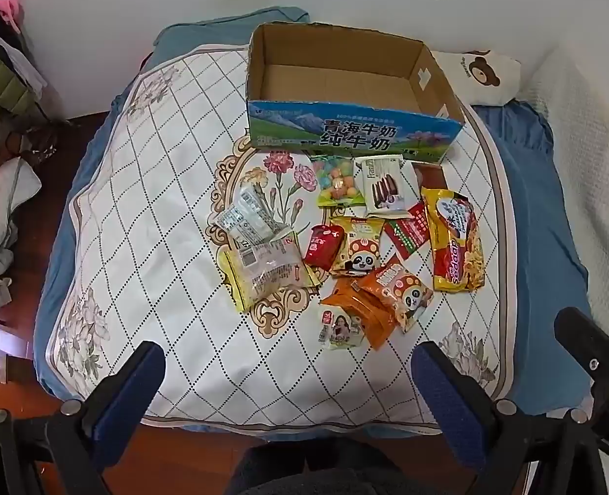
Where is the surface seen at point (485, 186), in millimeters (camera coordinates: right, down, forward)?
(337, -113, 487)

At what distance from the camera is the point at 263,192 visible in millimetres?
450

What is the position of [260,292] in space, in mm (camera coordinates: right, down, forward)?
(-56, 58, 388)

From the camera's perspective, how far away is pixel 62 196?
3.898 feet

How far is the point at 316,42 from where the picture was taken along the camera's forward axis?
0.487 meters

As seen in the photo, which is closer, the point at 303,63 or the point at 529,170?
the point at 303,63

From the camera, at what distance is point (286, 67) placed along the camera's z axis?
1.752 ft

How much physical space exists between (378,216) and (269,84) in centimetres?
32.0

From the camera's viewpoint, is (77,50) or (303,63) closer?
(303,63)

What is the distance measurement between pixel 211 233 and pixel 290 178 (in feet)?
0.483

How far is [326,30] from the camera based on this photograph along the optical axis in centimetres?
46.1

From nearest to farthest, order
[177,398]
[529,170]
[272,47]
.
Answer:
[177,398], [272,47], [529,170]

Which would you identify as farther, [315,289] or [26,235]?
[26,235]

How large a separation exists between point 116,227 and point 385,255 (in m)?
0.405

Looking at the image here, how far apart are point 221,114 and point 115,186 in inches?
8.61

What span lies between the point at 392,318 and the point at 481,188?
0.988ft

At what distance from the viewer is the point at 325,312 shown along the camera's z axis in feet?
1.309

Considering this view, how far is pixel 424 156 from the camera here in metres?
0.467

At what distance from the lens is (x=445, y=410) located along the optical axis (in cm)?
8.4

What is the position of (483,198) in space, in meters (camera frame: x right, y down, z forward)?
(0.324, -0.088, 0.480)

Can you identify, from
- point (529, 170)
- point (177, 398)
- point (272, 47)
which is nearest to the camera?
point (177, 398)

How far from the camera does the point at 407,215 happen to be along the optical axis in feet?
1.422

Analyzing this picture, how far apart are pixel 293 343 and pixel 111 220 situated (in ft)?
1.084
